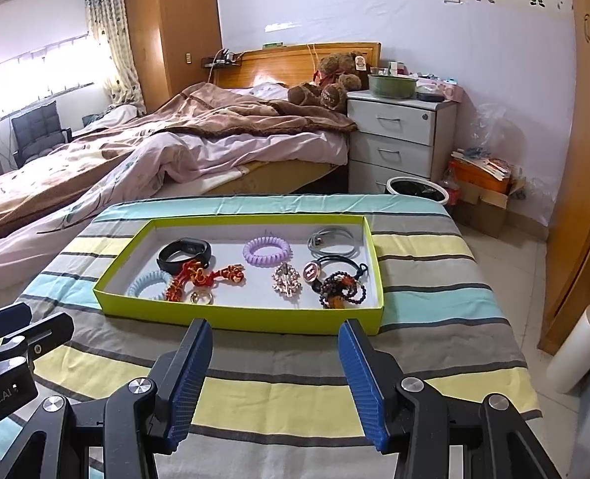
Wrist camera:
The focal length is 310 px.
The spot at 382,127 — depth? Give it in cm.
I'd say 116.5 cm.

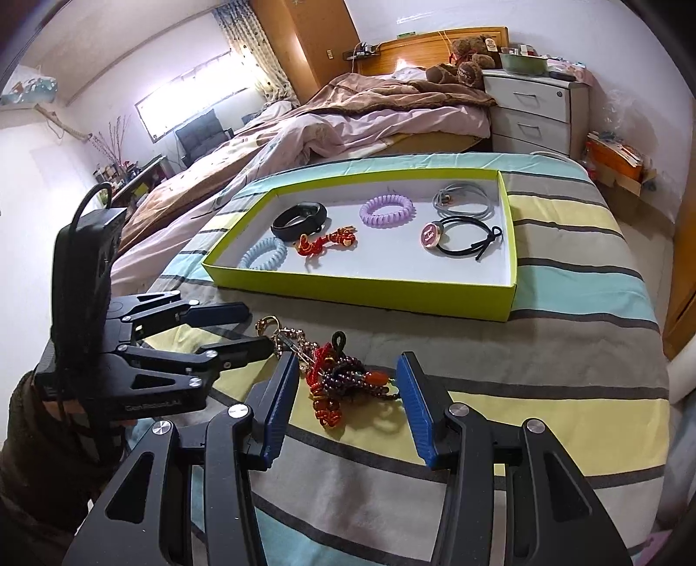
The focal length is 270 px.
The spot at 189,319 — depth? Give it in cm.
I'd say 19.0 cm.

